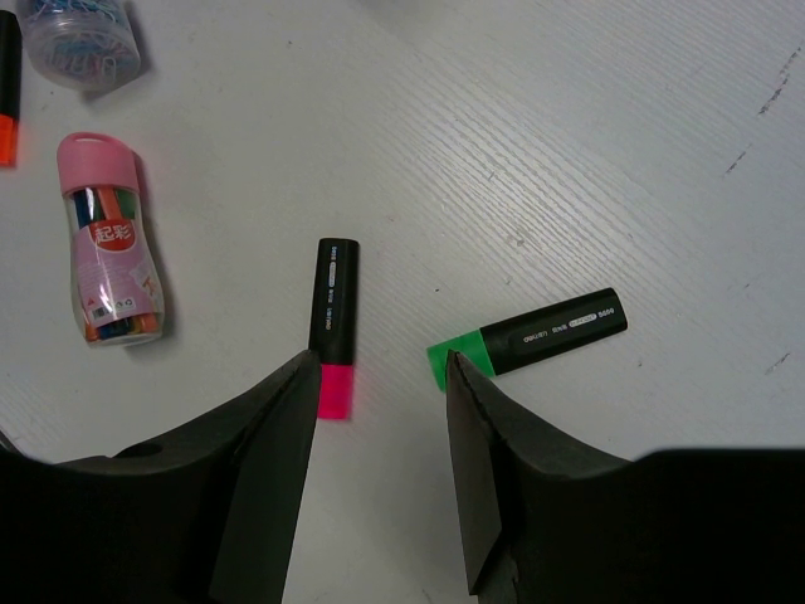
For alignment with the magenta marker, what lateral step should the arm take?
Options: 3 cm to the right | 3 cm to the left
Answer: 3 cm to the left
depth from camera for the magenta marker
Options: 93 cm | 51 cm | 168 cm | 28 cm
Answer: 28 cm
